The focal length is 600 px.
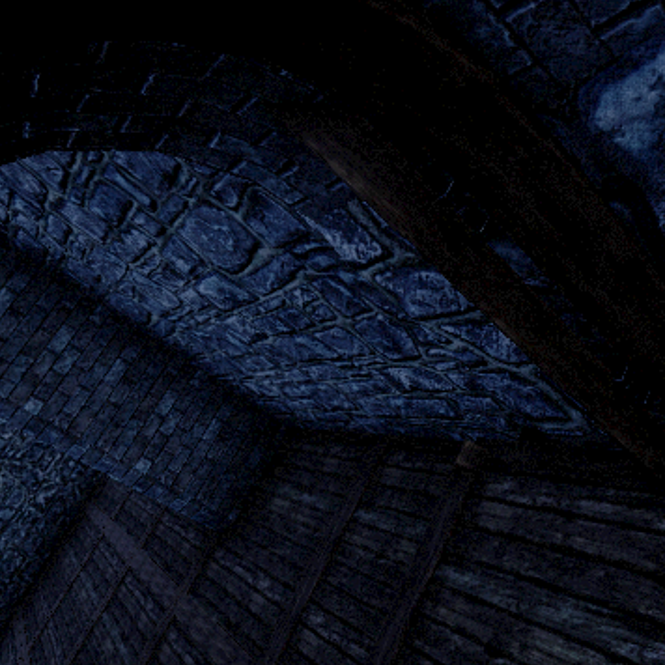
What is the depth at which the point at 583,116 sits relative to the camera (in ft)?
5.72

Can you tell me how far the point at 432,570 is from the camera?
4.06m

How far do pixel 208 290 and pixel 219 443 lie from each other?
3.71 meters

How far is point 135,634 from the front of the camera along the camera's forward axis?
8.84m

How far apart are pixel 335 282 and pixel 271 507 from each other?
15.7ft

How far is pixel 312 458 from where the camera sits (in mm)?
7842

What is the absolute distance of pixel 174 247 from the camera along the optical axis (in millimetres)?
4961

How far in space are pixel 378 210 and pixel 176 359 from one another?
6.64 meters

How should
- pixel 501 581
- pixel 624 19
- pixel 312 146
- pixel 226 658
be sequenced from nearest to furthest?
pixel 624 19 < pixel 312 146 < pixel 501 581 < pixel 226 658

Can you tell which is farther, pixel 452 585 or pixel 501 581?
pixel 452 585

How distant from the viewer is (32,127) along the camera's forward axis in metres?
2.23

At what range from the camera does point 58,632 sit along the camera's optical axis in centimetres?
1174

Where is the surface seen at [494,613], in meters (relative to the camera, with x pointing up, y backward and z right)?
(-1.75, -3.46, 1.00)

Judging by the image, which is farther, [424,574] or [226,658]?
[226,658]

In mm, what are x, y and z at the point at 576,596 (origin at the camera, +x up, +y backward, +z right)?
(-1491, -3118, 1371)

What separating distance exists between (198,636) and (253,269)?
513 centimetres

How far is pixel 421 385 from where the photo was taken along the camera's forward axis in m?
4.85

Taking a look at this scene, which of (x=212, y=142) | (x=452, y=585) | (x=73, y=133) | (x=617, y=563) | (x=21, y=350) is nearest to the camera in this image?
(x=73, y=133)

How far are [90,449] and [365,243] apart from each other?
20.2ft

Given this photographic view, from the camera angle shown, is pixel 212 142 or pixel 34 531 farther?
pixel 34 531

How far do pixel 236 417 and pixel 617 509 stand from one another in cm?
625

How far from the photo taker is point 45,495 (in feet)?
54.5

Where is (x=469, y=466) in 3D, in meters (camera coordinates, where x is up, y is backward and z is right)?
(-1.01, -4.30, 1.03)
